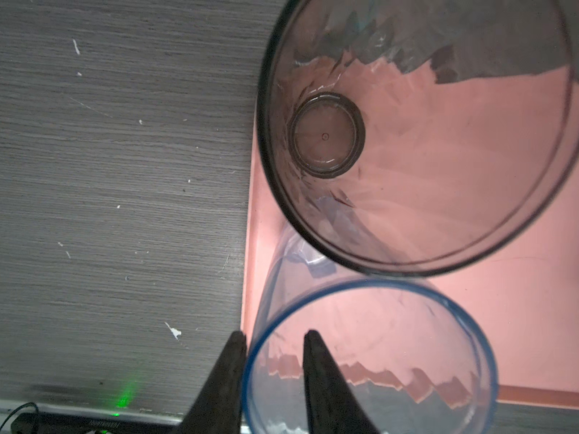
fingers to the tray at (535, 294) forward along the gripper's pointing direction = 10.5 cm
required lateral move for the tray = right
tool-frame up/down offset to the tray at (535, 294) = 8.4 cm down
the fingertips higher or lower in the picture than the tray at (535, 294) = lower
